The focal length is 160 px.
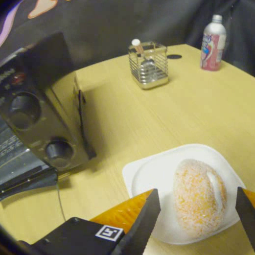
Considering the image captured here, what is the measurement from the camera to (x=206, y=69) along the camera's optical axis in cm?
41.0

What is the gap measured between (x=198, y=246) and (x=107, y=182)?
0.154 meters

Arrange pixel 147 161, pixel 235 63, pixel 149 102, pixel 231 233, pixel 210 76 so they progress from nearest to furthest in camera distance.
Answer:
pixel 231 233, pixel 147 161, pixel 149 102, pixel 210 76, pixel 235 63

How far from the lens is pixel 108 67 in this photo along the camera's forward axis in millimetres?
523

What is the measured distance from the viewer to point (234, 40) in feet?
1.928

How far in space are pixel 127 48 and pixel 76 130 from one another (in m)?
0.513

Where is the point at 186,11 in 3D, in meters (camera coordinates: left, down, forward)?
(-0.166, -0.568, 0.482)

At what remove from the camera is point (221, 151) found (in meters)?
0.217

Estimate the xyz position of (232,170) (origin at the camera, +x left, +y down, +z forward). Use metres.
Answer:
(-0.140, 0.071, 0.178)

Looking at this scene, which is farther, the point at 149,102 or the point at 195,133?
the point at 149,102

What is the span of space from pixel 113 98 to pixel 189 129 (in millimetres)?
190

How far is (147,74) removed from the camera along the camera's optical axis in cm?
35.4

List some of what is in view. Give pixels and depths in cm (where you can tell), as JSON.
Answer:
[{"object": "toaster oven", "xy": [25, 119]}, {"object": "small bottle", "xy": [213, 43], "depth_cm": 33.7}, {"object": "white plate", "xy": [150, 175], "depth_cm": 20.8}, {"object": "table", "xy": [196, 109], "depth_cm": 29.6}, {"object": "wire holder", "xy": [149, 65]}, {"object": "sugared doughnut", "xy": [198, 195], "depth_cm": 12.9}]

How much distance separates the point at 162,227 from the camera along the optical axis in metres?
0.153

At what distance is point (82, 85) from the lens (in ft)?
1.483

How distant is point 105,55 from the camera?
23.09 inches

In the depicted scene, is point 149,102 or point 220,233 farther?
point 149,102

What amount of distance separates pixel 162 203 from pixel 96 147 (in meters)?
0.147
